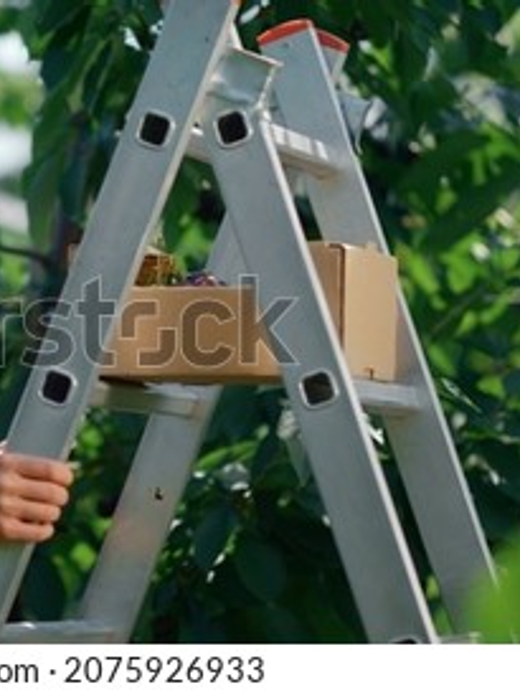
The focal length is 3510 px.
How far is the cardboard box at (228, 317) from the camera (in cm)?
379.7
